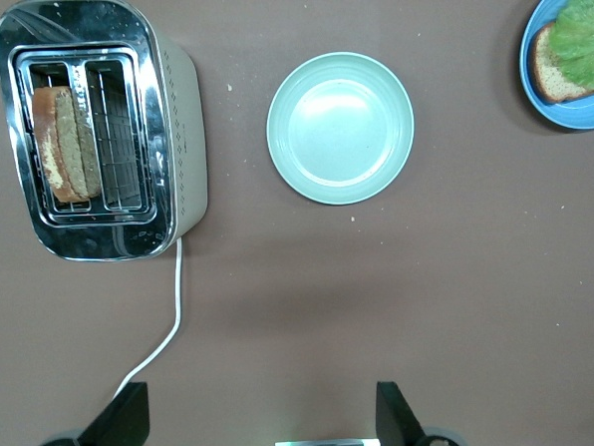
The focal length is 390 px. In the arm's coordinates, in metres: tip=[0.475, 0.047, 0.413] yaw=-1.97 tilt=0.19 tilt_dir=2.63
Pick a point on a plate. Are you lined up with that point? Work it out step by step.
Plate: at (341, 114)
Going straight down, the gripper lands at: (287, 209)
Gap right in the picture ≈ 0.077 m
Gap up in the picture ≈ 0.131 m
Picture right, in the arm's axes = (cos(yaw), sin(yaw)) = (cos(-1.97), sin(-1.97)) = (-0.389, -0.921)
Picture up, in the arm's axes = (-sin(yaw), cos(yaw)) = (0.921, -0.389)
Move = gap right * picture right + gap up * picture up = 0.077 * (-0.389, -0.921) + 0.131 * (0.921, -0.389) = (0.091, -0.122) m
Goal = tip + move = (0.475, 0.047) + (0.091, -0.122) = (0.566, -0.075) m
Length of the move = sqrt(0.091^2 + (-0.122)^2) = 0.152 m
Lined up (within 0.02 m)? 0.152 >= 0.02, so no
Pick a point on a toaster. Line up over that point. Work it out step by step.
Toaster: at (133, 84)
Going straight down, the gripper lands at: (287, 209)
Gap right in the picture ≈ -0.137 m
Gap up in the picture ≈ 0.153 m
Picture right, in the arm's axes = (cos(yaw), sin(yaw)) = (cos(-1.97), sin(-1.97)) = (-0.389, -0.921)
Picture up, in the arm's axes = (-sin(yaw), cos(yaw)) = (0.921, -0.389)
Move = gap right * picture right + gap up * picture up = -0.137 * (-0.389, -0.921) + 0.153 * (0.921, -0.389) = (0.194, 0.067) m
Goal = tip + move = (0.475, 0.047) + (0.194, 0.067) = (0.669, 0.114) m
Length of the move = sqrt(0.194^2 + 0.067^2) = 0.205 m
Already lined up (within 0.02 m)? 0.205 >= 0.02, so no
